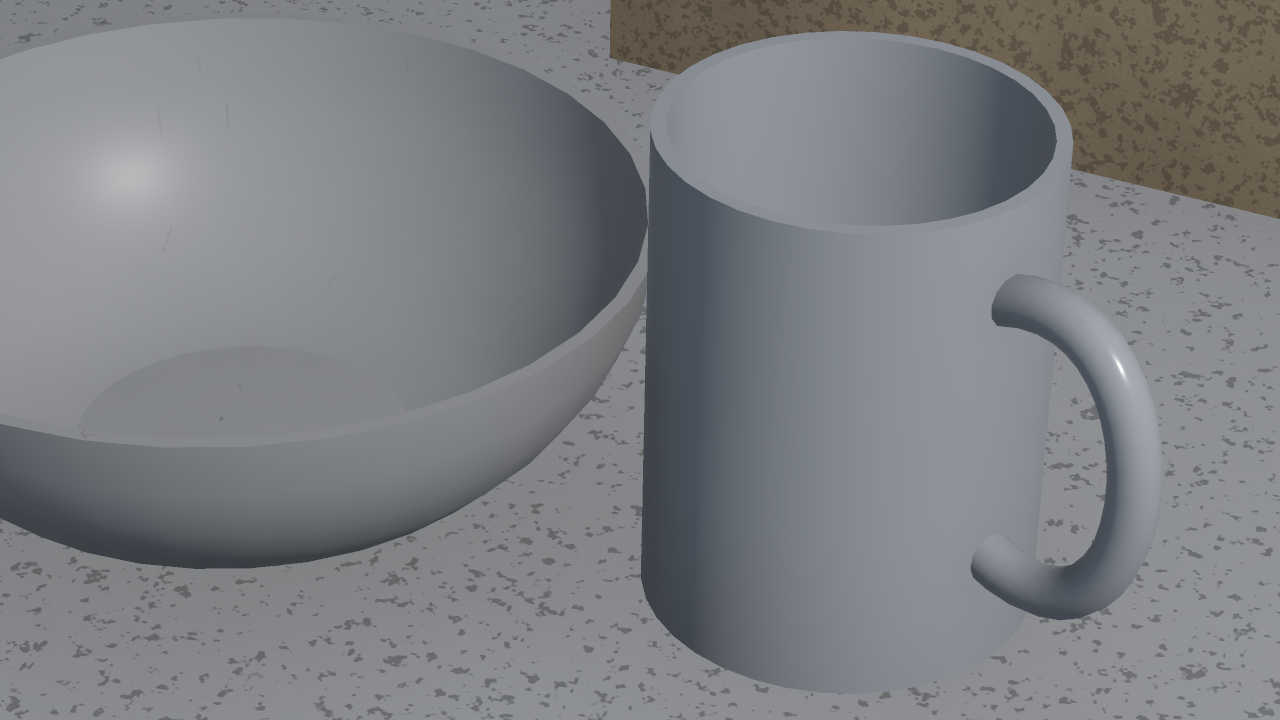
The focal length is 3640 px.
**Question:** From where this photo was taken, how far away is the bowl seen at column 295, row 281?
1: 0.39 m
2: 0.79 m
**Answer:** 2

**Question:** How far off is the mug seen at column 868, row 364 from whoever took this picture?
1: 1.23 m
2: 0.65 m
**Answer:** 2

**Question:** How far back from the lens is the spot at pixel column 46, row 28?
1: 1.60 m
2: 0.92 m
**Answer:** 2

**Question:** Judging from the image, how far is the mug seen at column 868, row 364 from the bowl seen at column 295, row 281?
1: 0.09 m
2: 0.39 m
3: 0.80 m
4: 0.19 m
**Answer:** 4

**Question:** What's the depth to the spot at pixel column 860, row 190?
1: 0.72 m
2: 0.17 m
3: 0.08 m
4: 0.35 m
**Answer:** 1

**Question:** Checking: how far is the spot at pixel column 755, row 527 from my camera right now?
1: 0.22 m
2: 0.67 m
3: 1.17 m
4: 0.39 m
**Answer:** 2

